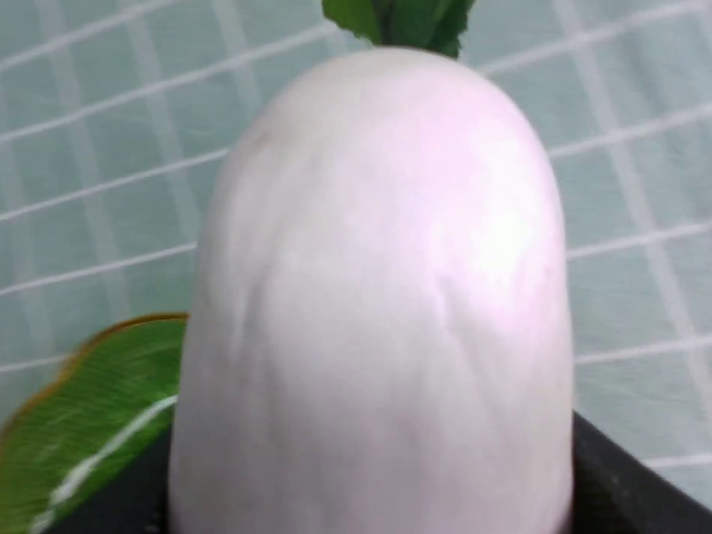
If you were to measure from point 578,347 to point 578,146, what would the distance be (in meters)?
0.081

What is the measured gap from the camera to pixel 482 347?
74 millimetres

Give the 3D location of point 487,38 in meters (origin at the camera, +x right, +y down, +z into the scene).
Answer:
(0.057, -0.099, 0.299)

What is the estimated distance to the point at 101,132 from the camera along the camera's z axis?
364 mm

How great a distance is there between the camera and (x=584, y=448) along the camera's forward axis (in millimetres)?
96

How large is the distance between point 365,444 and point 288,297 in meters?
0.018

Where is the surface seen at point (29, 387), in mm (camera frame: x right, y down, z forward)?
(-173, 64, 364)

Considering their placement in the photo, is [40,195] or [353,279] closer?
[353,279]

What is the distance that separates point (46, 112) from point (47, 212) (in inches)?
2.21

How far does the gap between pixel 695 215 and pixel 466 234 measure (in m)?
0.219

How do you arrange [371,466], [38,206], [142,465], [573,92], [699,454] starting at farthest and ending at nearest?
1. [38,206]
2. [573,92]
3. [699,454]
4. [142,465]
5. [371,466]

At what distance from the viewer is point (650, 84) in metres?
0.273

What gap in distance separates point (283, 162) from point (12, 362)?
34.4cm

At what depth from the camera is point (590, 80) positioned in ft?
0.924

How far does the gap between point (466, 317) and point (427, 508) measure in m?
0.021

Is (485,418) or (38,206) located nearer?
(485,418)

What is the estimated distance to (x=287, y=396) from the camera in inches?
2.86

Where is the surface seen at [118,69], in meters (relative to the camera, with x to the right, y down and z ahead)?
(-0.126, -0.105, 0.365)

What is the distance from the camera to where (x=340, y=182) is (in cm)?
7.8

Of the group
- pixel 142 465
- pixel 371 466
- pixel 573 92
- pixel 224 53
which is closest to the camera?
pixel 371 466

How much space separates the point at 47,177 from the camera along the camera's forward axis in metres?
0.373

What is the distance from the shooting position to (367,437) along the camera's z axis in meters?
0.071
